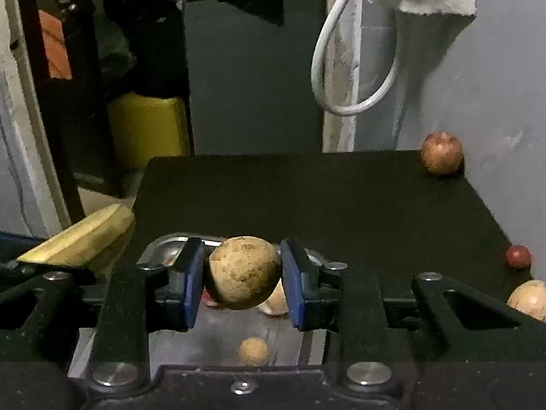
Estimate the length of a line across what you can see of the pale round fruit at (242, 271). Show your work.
Actual size ~ 2.4 cm
Opposite edges: (242, 236), (242, 309)
Size in pixels = 309 - 236 = 73 px
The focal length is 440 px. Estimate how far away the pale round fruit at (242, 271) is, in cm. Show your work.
Depth = focal length * actual size / size in pixels = 440 * 2.4 / 73 = 14.5 cm
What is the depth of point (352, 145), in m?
0.95
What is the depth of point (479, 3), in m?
0.51
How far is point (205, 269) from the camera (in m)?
0.14
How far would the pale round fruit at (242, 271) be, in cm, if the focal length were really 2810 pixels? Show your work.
Depth = focal length * actual size / size in pixels = 2810 * 2.4 / 73 = 92.4 cm
